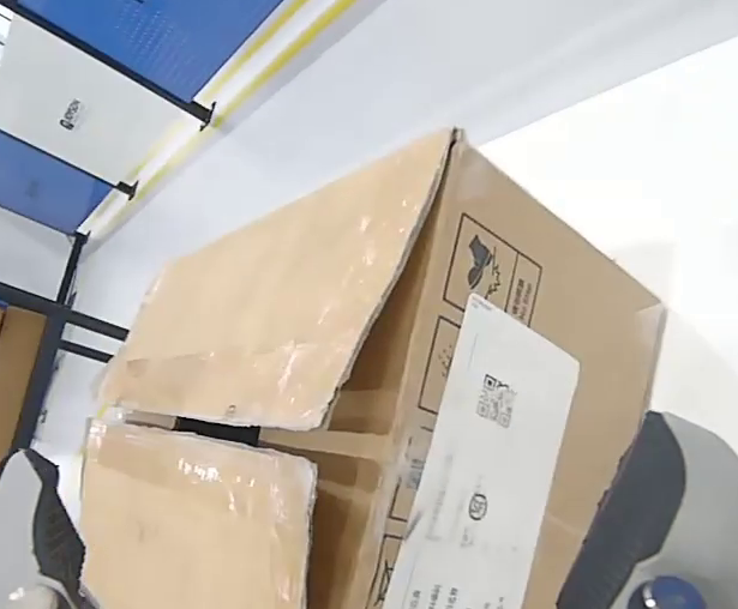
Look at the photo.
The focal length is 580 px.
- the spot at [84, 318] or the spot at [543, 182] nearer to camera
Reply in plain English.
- The spot at [84, 318] and the spot at [543, 182] differ in depth, and the closer of them is the spot at [543, 182].
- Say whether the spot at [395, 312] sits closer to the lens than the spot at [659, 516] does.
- No
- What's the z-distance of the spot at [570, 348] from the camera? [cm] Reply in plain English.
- In camera coordinates, the spot at [570, 348] has a depth of 23.9 cm.
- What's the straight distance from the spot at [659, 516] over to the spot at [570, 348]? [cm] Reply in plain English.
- From the spot at [659, 516] to the spot at [570, 348] it is 16.9 cm.
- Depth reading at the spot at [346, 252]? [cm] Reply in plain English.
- From the viewpoint of this photo, the spot at [346, 252] is 22.8 cm away.
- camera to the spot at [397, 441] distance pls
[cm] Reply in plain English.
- From where the picture was taken, the spot at [397, 441] is about 18.5 cm away.
